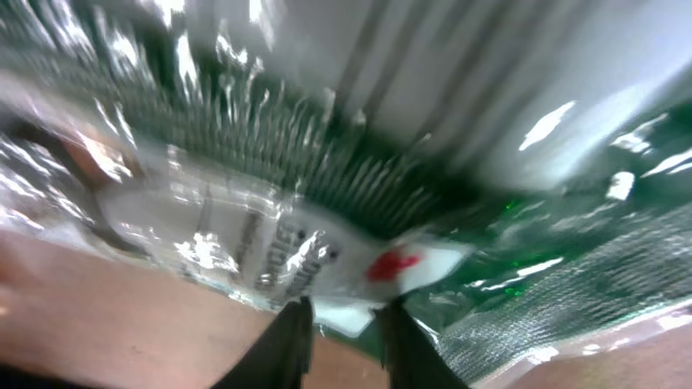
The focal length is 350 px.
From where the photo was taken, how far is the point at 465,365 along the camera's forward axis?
0.111 m

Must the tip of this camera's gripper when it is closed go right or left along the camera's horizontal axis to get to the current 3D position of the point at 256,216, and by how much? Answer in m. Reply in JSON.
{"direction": "left", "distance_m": 0.020}

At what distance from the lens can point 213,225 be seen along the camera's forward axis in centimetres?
9.0

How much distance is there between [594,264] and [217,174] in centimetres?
8.6

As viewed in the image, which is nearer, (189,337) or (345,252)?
(345,252)

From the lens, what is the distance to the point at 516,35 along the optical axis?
5.1 centimetres

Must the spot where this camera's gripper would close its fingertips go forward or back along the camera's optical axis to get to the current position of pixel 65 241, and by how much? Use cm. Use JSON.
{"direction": "forward", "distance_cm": 1.8}

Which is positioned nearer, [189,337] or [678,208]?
[678,208]

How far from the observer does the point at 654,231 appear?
6.9cm

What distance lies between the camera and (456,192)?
70 mm

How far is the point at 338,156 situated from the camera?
0.069 metres

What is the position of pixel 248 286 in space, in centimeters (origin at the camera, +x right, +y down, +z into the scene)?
(-2.9, 2.8, 10.6)

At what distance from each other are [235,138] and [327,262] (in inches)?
1.51

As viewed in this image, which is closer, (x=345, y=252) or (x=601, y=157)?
(x=601, y=157)

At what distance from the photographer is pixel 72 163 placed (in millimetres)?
85

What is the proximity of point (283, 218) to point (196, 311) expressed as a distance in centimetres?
7.0

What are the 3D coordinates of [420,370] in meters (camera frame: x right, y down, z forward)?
(0.013, 0.031, 0.061)

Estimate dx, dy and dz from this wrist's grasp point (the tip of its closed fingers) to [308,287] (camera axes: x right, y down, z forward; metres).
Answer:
(-0.010, -0.008, 0.005)

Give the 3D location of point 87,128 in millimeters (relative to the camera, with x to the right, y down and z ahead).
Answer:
(-56, -14, 76)

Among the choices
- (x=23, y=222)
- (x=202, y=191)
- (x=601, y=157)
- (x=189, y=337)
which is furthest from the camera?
(x=189, y=337)

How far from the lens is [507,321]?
0.093 m

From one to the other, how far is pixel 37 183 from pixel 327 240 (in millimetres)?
80

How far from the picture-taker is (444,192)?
0.071 meters

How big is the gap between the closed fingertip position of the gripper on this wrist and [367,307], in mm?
9

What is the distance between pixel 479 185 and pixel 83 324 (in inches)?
7.37

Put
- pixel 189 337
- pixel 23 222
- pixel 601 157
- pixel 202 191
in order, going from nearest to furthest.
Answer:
pixel 601 157, pixel 202 191, pixel 23 222, pixel 189 337
